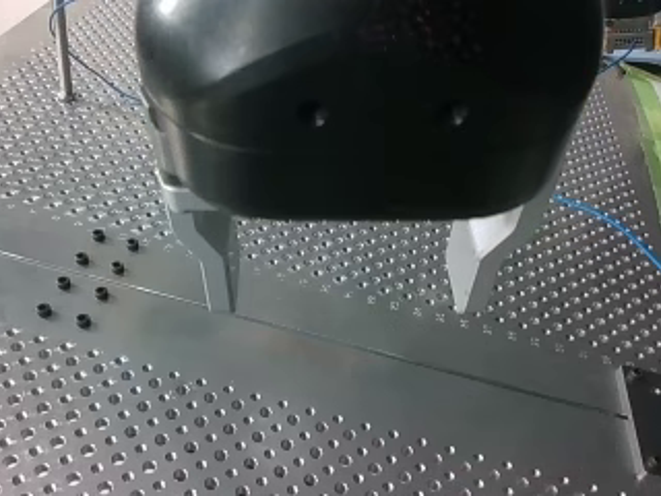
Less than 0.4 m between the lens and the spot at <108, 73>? No
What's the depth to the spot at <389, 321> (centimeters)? 51.7 cm
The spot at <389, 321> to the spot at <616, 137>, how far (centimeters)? 49.0 cm
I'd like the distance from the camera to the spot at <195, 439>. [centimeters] 40.4 cm
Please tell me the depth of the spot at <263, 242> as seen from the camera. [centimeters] 55.9 cm
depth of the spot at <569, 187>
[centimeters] 72.1 cm
